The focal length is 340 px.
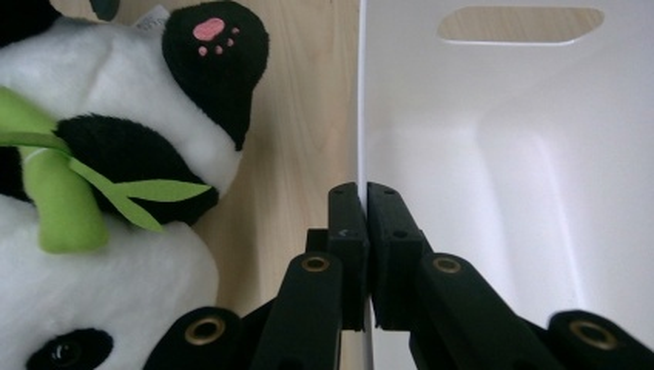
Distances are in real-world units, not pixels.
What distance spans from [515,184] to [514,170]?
11 mm

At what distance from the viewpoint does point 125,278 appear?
0.136m

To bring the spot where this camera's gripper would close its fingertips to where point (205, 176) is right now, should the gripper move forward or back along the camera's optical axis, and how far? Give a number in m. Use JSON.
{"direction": "forward", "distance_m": 0.062}

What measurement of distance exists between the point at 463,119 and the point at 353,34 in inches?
4.63

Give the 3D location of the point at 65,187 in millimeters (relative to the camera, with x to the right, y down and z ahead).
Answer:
(-96, 1, 122)

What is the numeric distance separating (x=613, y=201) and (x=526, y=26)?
0.175 metres

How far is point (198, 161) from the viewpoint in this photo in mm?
169

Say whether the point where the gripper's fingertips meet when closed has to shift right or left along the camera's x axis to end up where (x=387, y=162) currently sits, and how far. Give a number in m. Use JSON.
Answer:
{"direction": "right", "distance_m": 0.038}

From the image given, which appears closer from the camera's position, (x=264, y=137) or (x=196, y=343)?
(x=196, y=343)

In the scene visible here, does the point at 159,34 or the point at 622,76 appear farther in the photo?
the point at 622,76

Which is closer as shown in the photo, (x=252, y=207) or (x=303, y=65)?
(x=252, y=207)

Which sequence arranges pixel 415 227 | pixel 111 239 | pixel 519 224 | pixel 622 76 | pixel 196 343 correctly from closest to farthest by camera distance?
pixel 196 343
pixel 415 227
pixel 111 239
pixel 622 76
pixel 519 224

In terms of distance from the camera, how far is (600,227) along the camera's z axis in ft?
0.728

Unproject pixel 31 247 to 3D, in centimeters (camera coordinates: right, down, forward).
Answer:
(-10.7, 2.3, 12.1)

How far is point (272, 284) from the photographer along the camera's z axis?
0.748ft

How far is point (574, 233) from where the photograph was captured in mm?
236

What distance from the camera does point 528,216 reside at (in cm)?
24.7

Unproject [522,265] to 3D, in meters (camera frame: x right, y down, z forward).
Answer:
(0.140, 0.058, 0.238)

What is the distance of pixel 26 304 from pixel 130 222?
0.042 metres

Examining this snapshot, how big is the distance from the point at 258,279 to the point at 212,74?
0.455 feet

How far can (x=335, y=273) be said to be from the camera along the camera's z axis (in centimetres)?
6.7

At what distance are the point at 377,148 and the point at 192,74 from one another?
0.497ft

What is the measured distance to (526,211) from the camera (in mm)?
248

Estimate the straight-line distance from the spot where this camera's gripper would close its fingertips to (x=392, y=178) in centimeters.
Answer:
15.0

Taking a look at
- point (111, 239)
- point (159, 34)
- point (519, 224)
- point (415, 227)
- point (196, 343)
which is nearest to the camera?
point (196, 343)

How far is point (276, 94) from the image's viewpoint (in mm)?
268

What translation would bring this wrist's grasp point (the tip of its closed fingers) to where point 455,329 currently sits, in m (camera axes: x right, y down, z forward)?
(0.012, 0.017, -0.058)
